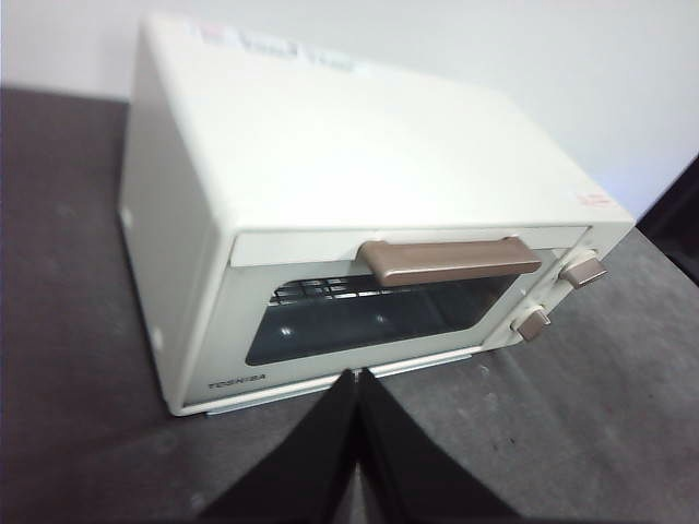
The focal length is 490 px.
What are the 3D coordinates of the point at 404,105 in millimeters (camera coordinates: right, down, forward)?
(38, -128, 405)

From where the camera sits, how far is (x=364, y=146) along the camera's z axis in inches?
12.94

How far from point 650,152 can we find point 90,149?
1182 mm

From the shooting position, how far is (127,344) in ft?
1.290

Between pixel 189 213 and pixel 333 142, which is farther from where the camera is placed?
pixel 333 142

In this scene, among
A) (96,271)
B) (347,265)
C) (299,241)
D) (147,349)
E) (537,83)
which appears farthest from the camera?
(537,83)

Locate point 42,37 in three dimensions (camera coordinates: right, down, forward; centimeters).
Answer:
(-34.1, -24.3, 53.5)

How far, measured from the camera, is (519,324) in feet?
1.589

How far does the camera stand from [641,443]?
543 mm

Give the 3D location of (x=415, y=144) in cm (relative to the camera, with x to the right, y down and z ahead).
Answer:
(4.2, -8.6, 36.0)

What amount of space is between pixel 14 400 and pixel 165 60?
24.5 centimetres

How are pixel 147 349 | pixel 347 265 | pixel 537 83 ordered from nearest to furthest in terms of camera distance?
pixel 347 265 → pixel 147 349 → pixel 537 83

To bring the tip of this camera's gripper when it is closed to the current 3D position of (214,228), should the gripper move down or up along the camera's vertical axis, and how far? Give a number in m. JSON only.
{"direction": "up", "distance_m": 0.046}

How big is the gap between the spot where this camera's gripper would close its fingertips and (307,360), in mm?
255

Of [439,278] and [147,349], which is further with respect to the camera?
[147,349]

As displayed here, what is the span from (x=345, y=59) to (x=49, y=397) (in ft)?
1.129

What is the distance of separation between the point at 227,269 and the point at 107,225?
0.930 ft

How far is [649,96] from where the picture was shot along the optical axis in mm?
1004

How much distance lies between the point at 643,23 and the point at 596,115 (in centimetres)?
18.0

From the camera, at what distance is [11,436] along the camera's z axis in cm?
31.6

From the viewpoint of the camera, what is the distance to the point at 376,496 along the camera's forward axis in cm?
9.3

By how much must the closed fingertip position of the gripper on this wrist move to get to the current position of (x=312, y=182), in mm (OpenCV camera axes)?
(-26, -74, 151)

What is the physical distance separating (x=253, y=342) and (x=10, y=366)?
179 millimetres

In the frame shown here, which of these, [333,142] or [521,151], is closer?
[333,142]

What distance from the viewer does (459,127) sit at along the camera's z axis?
1.371ft

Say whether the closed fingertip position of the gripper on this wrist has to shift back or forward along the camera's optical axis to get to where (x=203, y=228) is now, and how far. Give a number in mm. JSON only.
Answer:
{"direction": "forward", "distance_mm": 129}

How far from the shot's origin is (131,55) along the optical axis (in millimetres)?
590
